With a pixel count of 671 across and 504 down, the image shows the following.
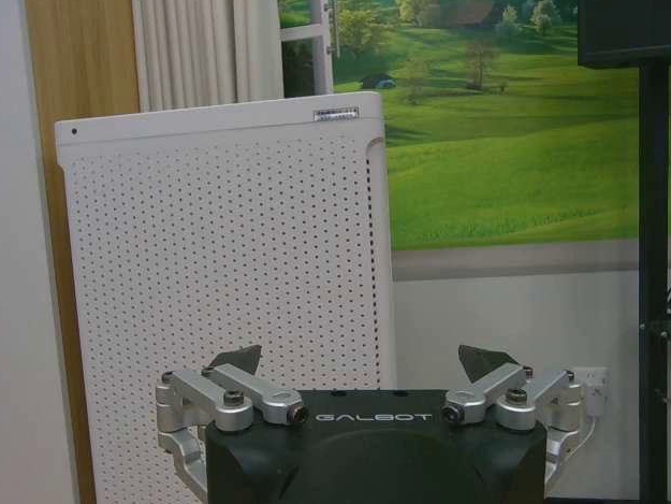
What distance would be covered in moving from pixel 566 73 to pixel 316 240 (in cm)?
86.3

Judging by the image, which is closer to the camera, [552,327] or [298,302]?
[298,302]

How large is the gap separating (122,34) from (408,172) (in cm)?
78.5

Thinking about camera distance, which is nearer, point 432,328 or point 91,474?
point 91,474

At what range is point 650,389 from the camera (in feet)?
3.197

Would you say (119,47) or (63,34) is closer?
(63,34)

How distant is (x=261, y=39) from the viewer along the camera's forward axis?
1.039m

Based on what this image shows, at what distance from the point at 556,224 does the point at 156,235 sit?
0.969 metres

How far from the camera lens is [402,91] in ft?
3.742

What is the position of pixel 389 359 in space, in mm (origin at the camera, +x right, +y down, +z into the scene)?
(86, 173, 681)

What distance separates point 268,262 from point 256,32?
65.5cm

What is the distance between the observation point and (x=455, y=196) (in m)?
1.141

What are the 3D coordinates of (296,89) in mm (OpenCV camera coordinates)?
(-106, -447, 1171)

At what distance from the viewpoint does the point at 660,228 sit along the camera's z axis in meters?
0.944

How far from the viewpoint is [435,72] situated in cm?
112.5

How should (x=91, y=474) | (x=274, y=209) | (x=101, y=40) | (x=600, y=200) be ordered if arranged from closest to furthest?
(x=274, y=209) < (x=91, y=474) < (x=101, y=40) < (x=600, y=200)

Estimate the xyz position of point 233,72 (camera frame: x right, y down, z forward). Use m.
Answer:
(-0.253, -0.446, 1.057)

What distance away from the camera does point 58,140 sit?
717mm

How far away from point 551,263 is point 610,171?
276 millimetres

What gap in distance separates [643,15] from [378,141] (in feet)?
2.023

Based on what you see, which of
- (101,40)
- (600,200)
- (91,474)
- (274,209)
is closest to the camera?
(274,209)

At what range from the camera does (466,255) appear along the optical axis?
1.148 metres

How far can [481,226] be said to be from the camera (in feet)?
3.729
